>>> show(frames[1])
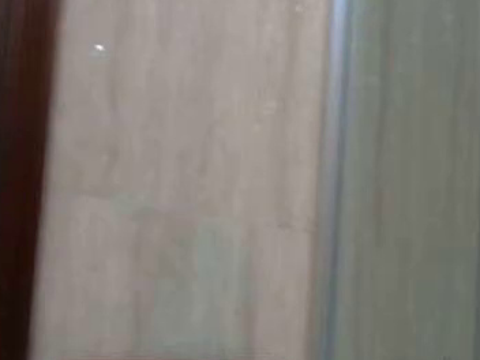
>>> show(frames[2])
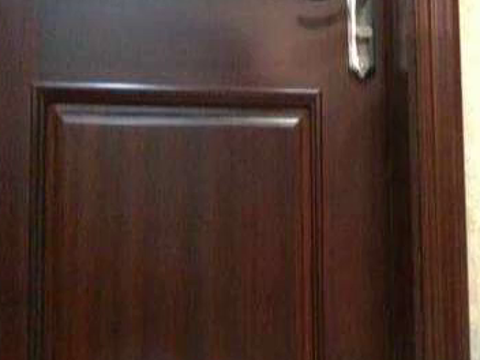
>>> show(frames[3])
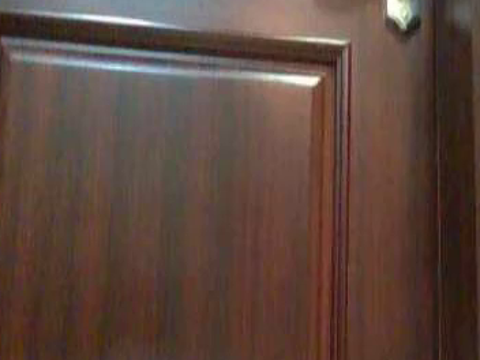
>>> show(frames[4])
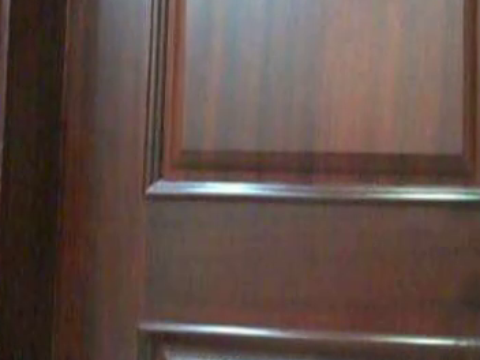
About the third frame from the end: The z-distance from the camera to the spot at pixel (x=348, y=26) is 74.1 cm.
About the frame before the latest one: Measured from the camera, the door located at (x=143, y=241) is 53.5 cm away.
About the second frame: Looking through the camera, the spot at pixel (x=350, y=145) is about 72.1 cm away.
